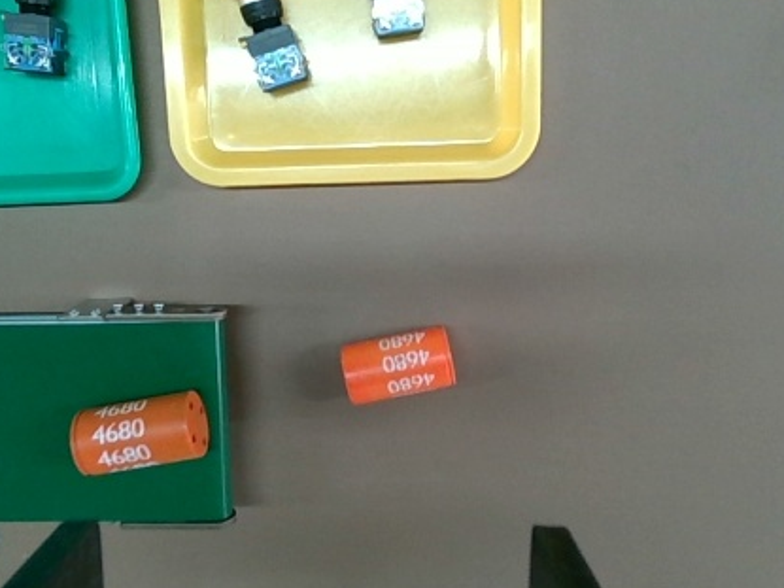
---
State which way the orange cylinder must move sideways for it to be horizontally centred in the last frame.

right

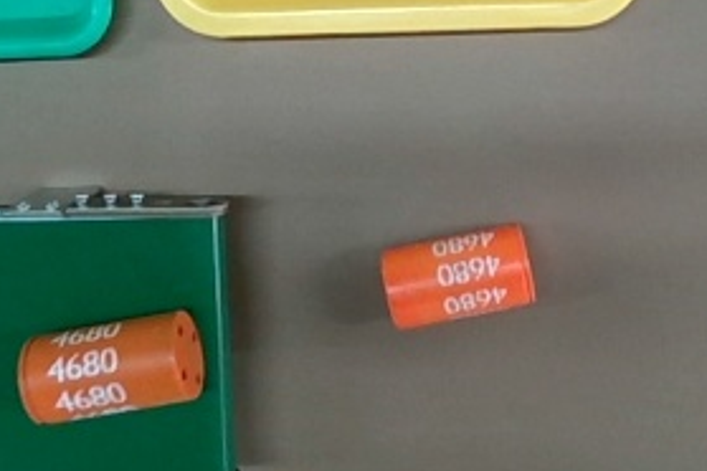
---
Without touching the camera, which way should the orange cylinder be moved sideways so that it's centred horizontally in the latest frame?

right

